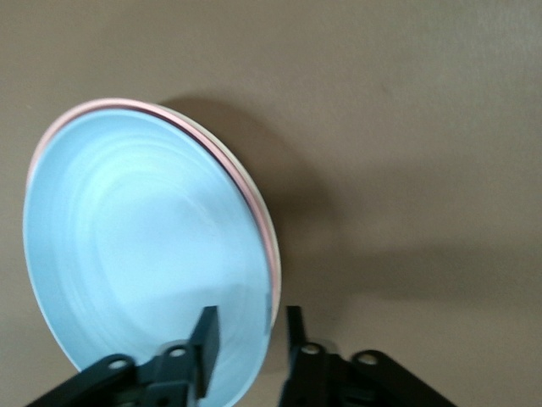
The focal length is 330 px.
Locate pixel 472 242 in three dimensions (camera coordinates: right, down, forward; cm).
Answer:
(10.2, 1.9, 16.6)

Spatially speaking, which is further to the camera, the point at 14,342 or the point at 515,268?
the point at 14,342

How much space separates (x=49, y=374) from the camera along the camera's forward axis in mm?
319

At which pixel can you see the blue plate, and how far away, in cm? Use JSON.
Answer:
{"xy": [144, 247], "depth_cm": 20.5}

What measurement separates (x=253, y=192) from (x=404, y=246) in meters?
0.087

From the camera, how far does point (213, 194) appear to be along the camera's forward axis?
17.5 centimetres

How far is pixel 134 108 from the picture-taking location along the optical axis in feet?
0.560

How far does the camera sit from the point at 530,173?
15.0 centimetres

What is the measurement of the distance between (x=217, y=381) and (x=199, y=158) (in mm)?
128

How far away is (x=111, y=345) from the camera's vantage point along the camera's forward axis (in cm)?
21.8

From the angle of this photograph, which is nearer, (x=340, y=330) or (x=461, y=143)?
(x=461, y=143)

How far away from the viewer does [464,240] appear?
16.7cm

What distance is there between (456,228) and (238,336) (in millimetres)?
131

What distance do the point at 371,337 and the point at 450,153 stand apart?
11.4 centimetres

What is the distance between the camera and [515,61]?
143mm

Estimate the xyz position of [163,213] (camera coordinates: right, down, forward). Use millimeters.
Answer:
(-64, 5, 193)

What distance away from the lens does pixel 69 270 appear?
22.5 cm

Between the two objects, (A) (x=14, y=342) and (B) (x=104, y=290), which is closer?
(B) (x=104, y=290)
